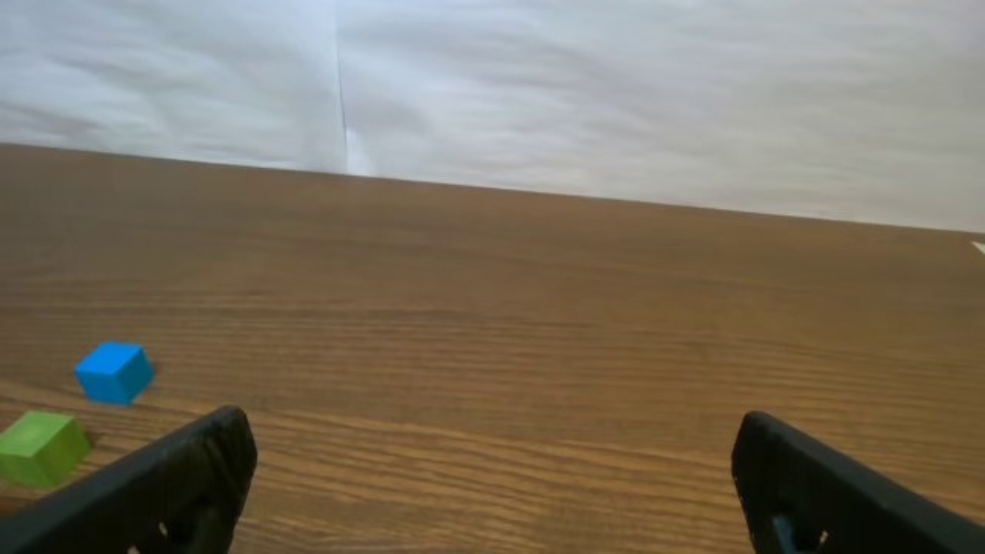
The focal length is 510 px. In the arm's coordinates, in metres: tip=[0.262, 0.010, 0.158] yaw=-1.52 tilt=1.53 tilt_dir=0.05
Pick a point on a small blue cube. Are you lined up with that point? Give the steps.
Small blue cube: at (114, 374)
Going straight down, the gripper lands: below the image
Offset right in the image ≈ -0.220 m
Offset up in the image ≈ 0.155 m
Image right, in the arm's axes = (cos(yaw), sin(yaw)) = (cos(-1.52), sin(-1.52)) = (0.051, -0.999)
Image up, in the arm's axes = (-sin(yaw), cos(yaw)) = (0.999, 0.051)
Move = offset right × image right + offset up × image up = -0.220 × (0.051, -0.999) + 0.155 × (0.999, 0.051) = (0.144, 0.228) m
Goal = tip + move = (0.262, 0.010) + (0.144, 0.228) = (0.406, 0.238) m
Length of the move = √(0.144² + 0.228²) = 0.270 m
Lined up (within 0.02 m)? 0.270 ≥ 0.02, so no
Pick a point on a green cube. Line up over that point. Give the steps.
Green cube: at (42, 443)
Going straight down, the gripper lands: below the image
Offset right in the image ≈ -0.222 m
Offset up in the image ≈ 0.103 m
Image right, in the arm's axes = (cos(yaw), sin(yaw)) = (cos(-1.52), sin(-1.52)) = (0.051, -0.999)
Image up, in the arm's axes = (-sin(yaw), cos(yaw)) = (0.999, 0.051)
Move = offset right × image right + offset up × image up = -0.222 × (0.051, -0.999) + 0.103 × (0.999, 0.051) = (0.092, 0.227) m
Goal = tip + move = (0.262, 0.010) + (0.092, 0.227) = (0.354, 0.237) m
Length of the move = √(0.092² + 0.227²) = 0.245 m
Lined up before the move (within 0.02 m)? 0.245 ≥ 0.02, so no
